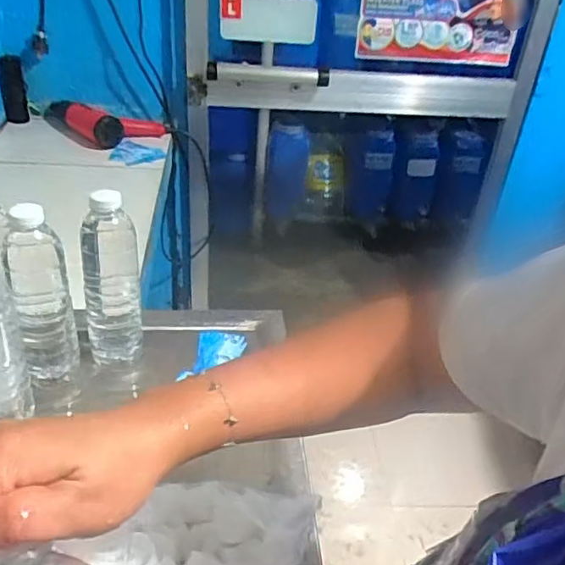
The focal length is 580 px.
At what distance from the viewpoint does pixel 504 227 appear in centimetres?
184.7

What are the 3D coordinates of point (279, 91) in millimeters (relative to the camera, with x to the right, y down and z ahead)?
(-6, -470, 1425)

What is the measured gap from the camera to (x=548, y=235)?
189.2cm

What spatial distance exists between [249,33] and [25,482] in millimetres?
1278

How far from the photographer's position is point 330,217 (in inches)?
105.95

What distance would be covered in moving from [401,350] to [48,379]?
1.408 ft

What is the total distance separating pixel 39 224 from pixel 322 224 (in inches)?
86.12

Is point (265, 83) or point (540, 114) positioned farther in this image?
point (540, 114)

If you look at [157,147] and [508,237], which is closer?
[157,147]

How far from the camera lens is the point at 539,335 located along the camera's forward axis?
0.964 feet

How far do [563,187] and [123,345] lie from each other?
1.651 metres

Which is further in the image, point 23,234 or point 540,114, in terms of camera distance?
point 540,114

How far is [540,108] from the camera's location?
1697mm

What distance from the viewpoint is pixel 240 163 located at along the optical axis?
2264 millimetres

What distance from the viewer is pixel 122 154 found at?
131.6 cm

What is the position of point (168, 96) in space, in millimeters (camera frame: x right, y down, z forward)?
(-286, -467, 1465)

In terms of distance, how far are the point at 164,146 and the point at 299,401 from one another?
45.04 inches

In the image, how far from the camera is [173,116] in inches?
58.41

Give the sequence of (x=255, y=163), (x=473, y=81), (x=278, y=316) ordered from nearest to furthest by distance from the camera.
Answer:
(x=278, y=316) < (x=473, y=81) < (x=255, y=163)

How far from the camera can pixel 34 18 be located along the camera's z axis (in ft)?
4.397

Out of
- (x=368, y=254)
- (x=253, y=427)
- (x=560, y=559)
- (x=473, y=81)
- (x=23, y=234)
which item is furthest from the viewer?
(x=368, y=254)

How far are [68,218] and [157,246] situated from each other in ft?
1.162

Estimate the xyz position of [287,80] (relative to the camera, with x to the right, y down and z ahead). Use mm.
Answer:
(12, -487, 1403)
